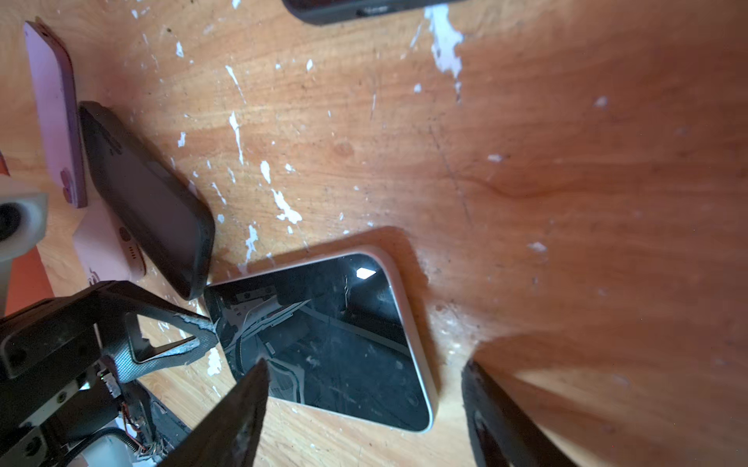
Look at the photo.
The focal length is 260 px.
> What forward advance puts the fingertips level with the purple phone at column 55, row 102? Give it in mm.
Roughly 192 millimetres ahead of the tips.
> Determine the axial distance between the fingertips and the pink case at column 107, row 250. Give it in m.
0.149 metres forward.
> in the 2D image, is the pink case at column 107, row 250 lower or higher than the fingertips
In the 2D image, the pink case at column 107, row 250 appears higher than the fingertips.
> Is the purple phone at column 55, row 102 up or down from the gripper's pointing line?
For pointing at the purple phone at column 55, row 102, the required vertical shift in the gripper frame is up.
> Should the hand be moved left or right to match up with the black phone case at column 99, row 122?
left
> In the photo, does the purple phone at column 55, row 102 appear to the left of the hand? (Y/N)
Y
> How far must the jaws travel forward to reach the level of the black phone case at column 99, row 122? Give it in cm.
Looks like 13.4 centimetres.
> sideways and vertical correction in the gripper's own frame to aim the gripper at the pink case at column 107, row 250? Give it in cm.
The in-plane displacement from the gripper axis to the pink case at column 107, row 250 amounts to 23.7 centimetres to the left and 4.1 centimetres down.
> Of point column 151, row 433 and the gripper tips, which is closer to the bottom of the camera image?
Point column 151, row 433 is closer to the bottom edge than the gripper tips.
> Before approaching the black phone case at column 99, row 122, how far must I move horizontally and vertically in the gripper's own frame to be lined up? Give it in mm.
Move the gripper 183 millimetres to the left and 66 millimetres up.
